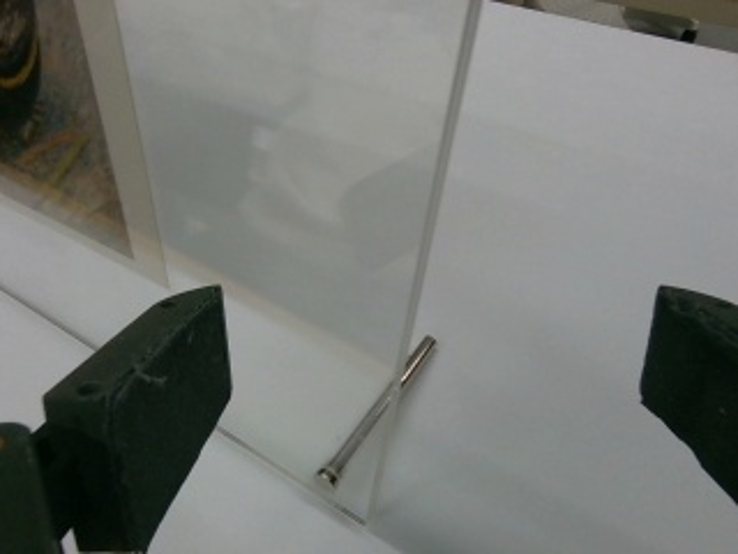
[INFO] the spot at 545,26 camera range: 40 centimetres
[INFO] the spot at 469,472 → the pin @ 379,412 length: 4 centimetres
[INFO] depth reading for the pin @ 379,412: 17 centimetres
